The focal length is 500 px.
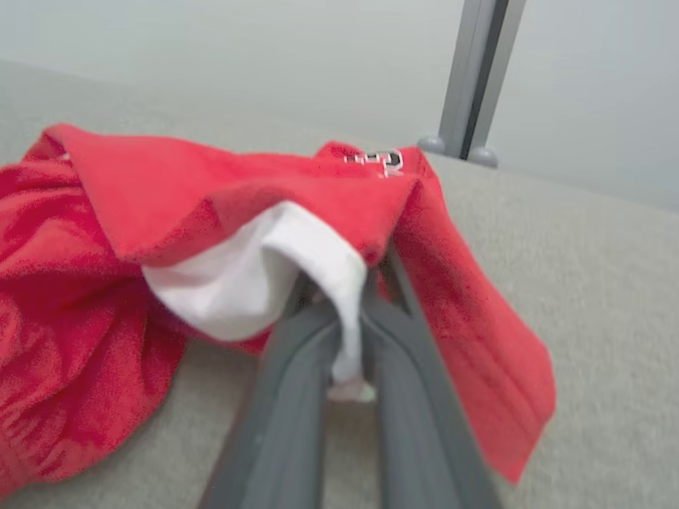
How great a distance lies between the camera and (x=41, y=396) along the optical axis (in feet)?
0.448

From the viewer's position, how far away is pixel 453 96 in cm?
61.2

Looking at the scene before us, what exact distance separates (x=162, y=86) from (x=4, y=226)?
68.7 cm

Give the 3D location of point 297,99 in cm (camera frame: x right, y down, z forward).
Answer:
(-6.2, -22.4, 69.1)

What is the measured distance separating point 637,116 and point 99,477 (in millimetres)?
613

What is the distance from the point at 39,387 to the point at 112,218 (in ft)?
0.165

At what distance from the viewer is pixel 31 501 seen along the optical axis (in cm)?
15.4

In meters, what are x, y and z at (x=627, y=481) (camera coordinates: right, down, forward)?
(0.099, 0.078, 0.169)

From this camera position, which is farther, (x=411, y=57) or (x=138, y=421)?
(x=411, y=57)

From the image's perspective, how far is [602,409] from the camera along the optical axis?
0.190 meters

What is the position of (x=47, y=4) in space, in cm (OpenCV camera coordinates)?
(-47.3, -40.4, 76.0)

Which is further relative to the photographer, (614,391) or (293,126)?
(293,126)

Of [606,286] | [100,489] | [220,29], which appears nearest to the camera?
[100,489]

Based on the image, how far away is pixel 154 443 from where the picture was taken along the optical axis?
6.66 inches

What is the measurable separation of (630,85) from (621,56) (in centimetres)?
3.6

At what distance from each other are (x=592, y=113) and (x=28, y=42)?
90.6 centimetres

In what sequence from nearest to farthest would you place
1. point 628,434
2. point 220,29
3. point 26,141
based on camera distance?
1. point 628,434
2. point 26,141
3. point 220,29

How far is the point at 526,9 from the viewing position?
0.522 meters

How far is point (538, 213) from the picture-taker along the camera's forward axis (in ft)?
0.995

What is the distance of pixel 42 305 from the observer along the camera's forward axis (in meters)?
0.147

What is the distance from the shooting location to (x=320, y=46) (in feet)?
2.078

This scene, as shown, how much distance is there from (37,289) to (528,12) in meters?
0.561
